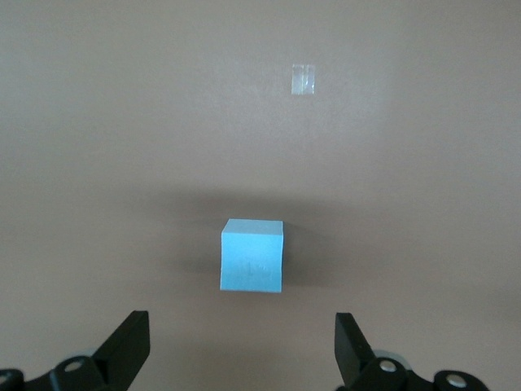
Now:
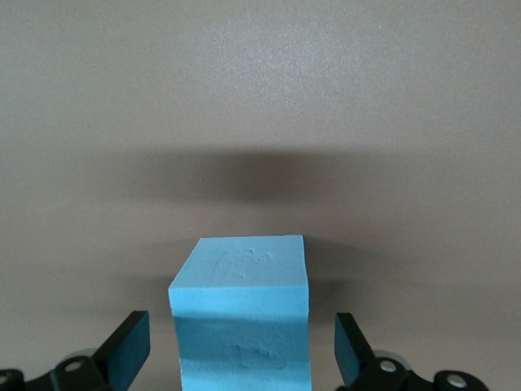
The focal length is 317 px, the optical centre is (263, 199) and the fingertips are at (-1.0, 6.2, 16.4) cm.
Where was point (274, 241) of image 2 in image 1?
[268, 221]
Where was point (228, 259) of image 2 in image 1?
[246, 226]
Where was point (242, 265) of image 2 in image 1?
[253, 228]
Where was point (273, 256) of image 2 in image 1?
[267, 226]
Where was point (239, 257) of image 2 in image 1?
[251, 225]
